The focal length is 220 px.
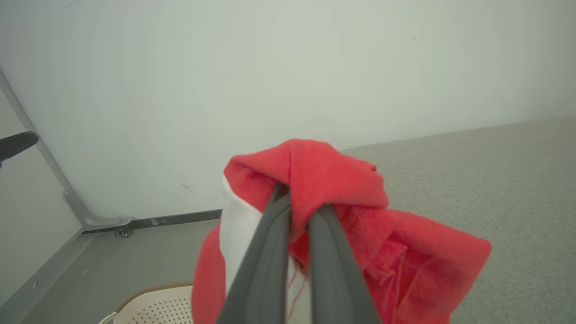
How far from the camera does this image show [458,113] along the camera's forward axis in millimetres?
747

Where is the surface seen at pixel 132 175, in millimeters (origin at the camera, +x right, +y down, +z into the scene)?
(-652, -17, 918)

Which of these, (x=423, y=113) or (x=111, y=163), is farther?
(x=111, y=163)

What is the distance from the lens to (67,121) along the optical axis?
2.661 ft

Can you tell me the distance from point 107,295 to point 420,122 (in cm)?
124.4

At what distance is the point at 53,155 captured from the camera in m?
0.881

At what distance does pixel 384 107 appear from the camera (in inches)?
29.48

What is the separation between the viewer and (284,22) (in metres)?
0.637

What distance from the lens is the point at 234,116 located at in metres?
0.787

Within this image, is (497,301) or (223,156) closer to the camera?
(497,301)

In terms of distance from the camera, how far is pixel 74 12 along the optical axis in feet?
2.110

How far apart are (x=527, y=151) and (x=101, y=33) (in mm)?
1206

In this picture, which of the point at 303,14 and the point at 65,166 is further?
the point at 65,166

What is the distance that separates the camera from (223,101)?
2.496 feet

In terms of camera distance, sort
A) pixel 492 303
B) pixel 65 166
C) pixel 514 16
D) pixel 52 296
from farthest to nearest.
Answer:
1. pixel 65 166
2. pixel 52 296
3. pixel 514 16
4. pixel 492 303

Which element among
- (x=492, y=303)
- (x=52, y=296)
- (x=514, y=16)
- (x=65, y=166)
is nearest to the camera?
(x=492, y=303)

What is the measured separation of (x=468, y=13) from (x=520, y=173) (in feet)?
1.630

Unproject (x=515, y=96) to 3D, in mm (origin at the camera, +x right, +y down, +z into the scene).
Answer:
(753, -278, 707)

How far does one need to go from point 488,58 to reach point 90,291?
5.062ft

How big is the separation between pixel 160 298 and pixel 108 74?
0.737m

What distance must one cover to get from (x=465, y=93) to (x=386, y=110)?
0.255m

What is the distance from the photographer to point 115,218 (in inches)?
39.37

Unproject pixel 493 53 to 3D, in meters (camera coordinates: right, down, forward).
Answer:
(0.622, -0.384, 0.648)
